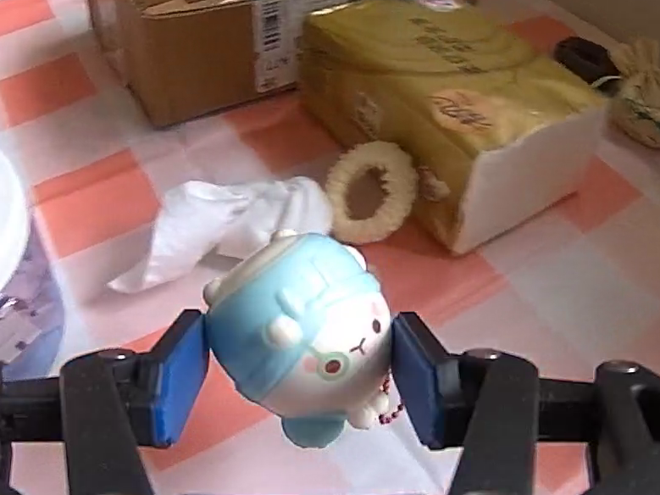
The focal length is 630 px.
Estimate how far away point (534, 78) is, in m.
0.28
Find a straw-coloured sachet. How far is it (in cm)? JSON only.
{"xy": [651, 107], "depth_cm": 32.8}
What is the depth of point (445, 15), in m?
0.32
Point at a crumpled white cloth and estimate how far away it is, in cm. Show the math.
Position in the image: (224, 219)
Opposite edges: (200, 181), (223, 256)
Size in the image = sqrt((223 - 200)**2 + (256 - 181)**2) = 78 px
Actual size ~ 3.3 cm
Depth = focal length * actual size / size in the image = 630 * 3.3 / 78 = 26.7 cm
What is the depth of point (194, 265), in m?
0.25
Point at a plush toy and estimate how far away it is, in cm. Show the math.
Position in the image: (304, 334)
Opposite edges: (225, 373), (389, 306)
Size in the image = sqrt((389 - 225)**2 + (373 - 306)**2) = 177 px
Actual size ~ 4.3 cm
Depth = focal length * actual size / size in the image = 630 * 4.3 / 177 = 15.3 cm
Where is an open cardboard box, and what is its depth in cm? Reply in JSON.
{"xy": [206, 30], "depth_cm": 30.9}
